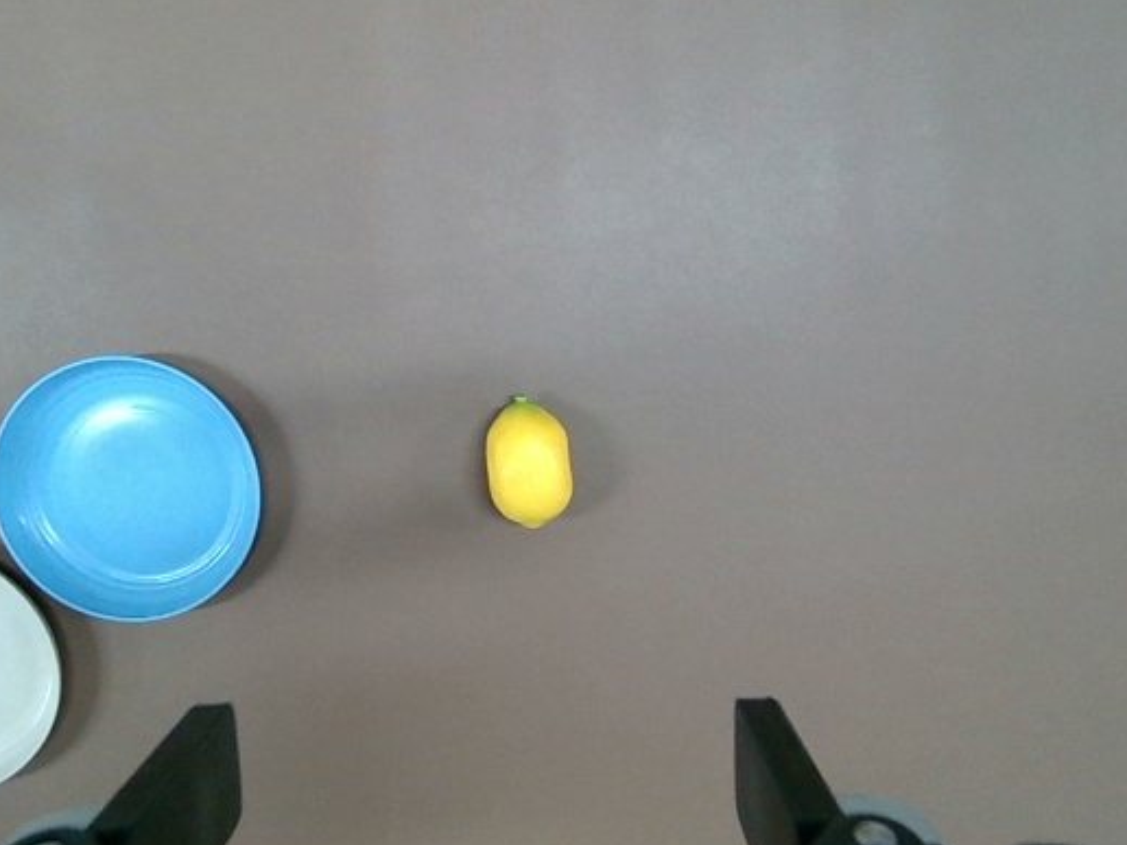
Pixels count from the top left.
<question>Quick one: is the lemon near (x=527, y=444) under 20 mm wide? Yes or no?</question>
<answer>no</answer>
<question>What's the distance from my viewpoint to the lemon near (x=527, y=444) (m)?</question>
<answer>about 0.578 m</answer>
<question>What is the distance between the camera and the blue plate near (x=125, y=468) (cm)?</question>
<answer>about 63.7 cm</answer>
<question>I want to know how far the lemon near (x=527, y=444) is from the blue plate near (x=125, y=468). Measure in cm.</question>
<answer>about 31.2 cm</answer>
